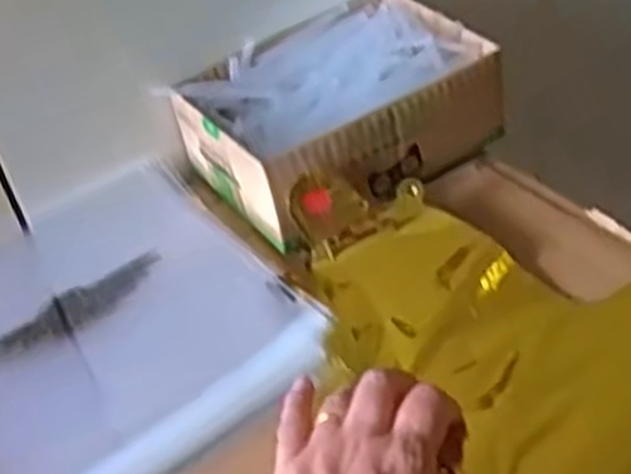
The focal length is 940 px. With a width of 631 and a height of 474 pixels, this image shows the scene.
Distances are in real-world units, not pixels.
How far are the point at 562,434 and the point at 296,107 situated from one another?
266 millimetres

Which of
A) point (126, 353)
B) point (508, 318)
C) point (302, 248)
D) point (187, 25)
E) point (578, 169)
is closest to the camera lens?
point (508, 318)

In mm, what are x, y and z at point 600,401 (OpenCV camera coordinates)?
(142, 82, 464)

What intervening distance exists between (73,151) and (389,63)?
0.276 metres

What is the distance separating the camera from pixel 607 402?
46.3cm

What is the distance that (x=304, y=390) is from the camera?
47.2cm

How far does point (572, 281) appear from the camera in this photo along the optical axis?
1.737 feet

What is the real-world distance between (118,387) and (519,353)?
299 millimetres

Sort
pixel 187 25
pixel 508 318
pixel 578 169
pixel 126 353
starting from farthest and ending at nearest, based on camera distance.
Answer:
1. pixel 578 169
2. pixel 187 25
3. pixel 126 353
4. pixel 508 318

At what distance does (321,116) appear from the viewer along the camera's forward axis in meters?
0.590

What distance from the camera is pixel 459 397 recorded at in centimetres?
48.5

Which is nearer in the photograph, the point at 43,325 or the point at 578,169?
the point at 43,325

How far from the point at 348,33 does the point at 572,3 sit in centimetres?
41.6

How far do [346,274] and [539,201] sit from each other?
13.3 cm

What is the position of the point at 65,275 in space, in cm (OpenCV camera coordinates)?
(-17.4, 2.7, 66.3)

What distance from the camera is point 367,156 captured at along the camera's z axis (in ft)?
1.878

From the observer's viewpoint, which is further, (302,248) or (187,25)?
(187,25)

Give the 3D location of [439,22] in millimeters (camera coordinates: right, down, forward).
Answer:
(84, -146, 632)

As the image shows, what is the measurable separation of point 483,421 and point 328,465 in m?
0.098

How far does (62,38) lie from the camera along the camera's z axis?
734 mm

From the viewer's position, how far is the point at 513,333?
50.7 cm

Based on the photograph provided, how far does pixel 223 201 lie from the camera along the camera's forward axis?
644mm
